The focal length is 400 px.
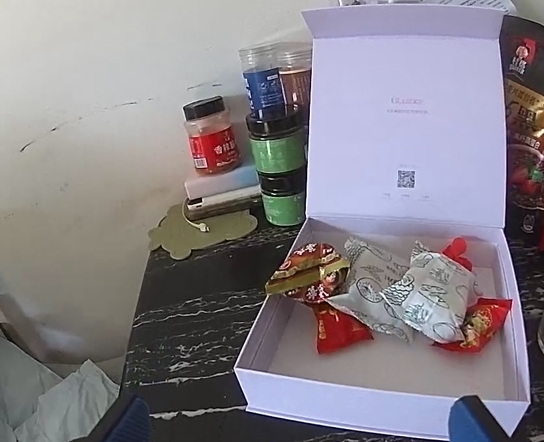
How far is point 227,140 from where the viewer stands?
0.571 m

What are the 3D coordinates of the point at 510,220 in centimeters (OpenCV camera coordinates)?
(30.3, -1.0, 44.8)

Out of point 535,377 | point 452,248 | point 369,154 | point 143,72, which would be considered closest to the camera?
point 535,377

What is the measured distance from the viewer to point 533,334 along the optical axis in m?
0.319

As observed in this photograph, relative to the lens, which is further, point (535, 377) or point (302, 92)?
point (302, 92)

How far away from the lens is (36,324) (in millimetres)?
776

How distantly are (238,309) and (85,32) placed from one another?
18.67 inches

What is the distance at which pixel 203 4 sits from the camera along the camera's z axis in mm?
523

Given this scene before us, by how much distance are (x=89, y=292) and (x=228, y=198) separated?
378 mm

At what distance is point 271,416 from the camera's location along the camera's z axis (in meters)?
0.307

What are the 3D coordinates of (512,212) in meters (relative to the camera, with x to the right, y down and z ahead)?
(0.301, -0.021, 0.442)

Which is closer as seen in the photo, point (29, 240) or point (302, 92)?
point (302, 92)

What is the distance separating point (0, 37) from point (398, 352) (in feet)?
2.373

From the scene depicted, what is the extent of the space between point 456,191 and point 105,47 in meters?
0.528

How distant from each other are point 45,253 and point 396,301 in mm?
659

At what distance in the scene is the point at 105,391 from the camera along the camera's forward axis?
0.644m

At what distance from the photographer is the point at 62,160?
613mm

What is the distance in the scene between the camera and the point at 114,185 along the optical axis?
2.120 ft

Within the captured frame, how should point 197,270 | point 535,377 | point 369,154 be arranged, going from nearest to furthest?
1. point 535,377
2. point 369,154
3. point 197,270

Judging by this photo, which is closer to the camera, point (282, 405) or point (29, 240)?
point (282, 405)

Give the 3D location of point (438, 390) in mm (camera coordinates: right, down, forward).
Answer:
(140, 139, 292)

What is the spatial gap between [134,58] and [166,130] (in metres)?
0.128

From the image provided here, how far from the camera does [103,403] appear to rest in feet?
2.043
